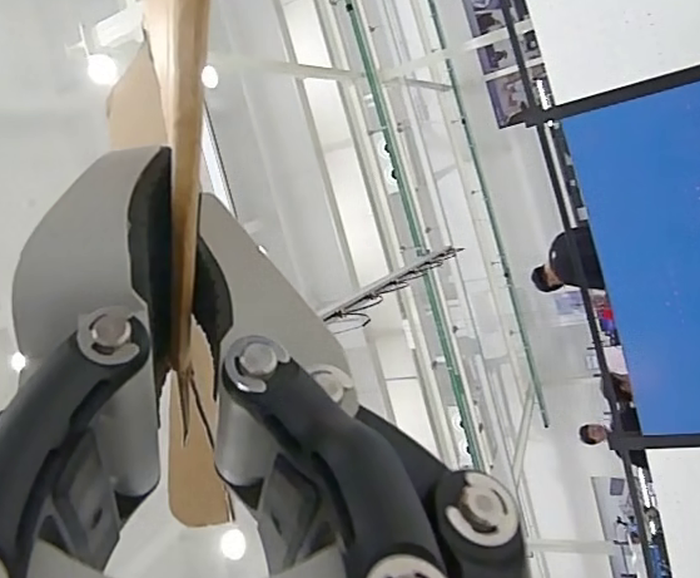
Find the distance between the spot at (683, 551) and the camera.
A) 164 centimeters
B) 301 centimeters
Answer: B
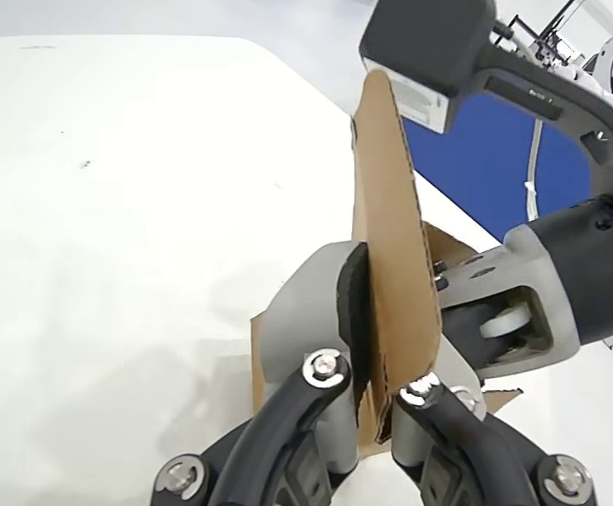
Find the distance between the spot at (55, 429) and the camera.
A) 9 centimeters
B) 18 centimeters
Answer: B
